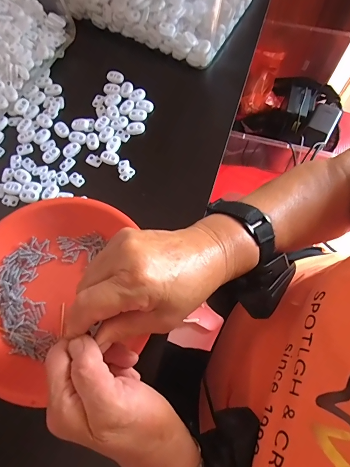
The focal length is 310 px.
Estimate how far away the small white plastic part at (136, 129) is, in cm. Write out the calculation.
Opposite edges: (126, 128), (145, 128)
Physical size ≈ 2.4 cm
Apparent size = 145 − 126 = 19 px
Depth = focal length × physical size ÷ apparent size = 310 × 2.4 ÷ 19 = 39.2 cm
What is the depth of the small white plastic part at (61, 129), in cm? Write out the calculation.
Opposite edges: (61, 121), (61, 138)
Physical size ≈ 2.0 cm
Apparent size = 138 − 121 = 17 px
Depth = focal length × physical size ÷ apparent size = 310 × 2.0 ÷ 17 = 36.5 cm
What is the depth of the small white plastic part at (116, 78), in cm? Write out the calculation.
Opposite edges: (106, 77), (124, 77)
Physical size ≈ 2.4 cm
Apparent size = 124 − 106 = 18 px
Depth = focal length × physical size ÷ apparent size = 310 × 2.4 ÷ 18 = 41.3 cm
